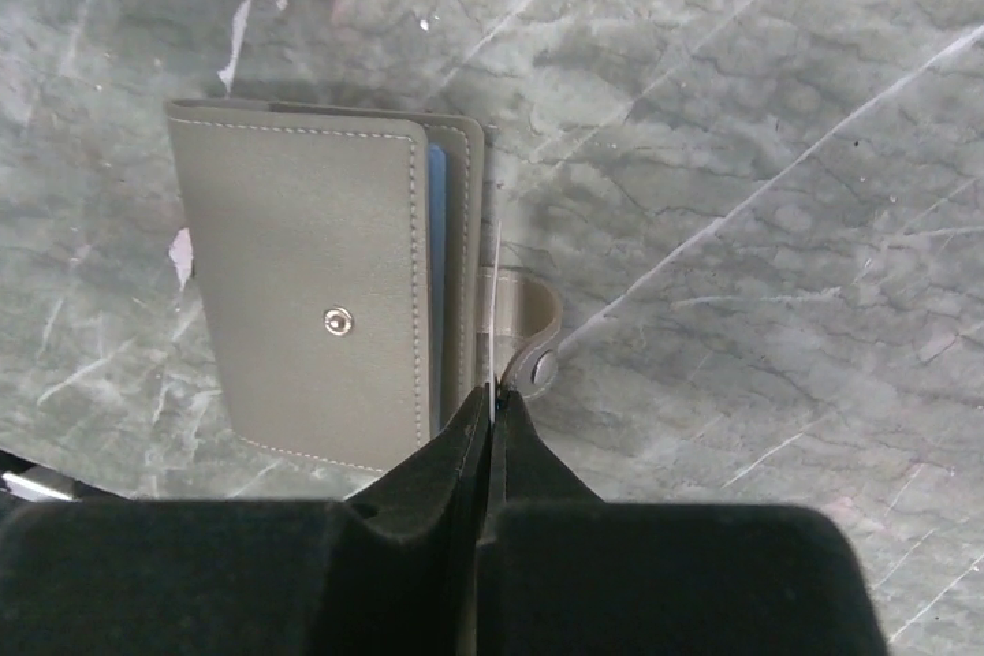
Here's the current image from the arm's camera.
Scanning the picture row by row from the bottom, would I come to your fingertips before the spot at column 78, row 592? No
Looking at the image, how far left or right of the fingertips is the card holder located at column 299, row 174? Left by 1.8 inches
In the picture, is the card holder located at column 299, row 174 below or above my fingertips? Above
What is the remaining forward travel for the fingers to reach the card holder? 1.5 inches
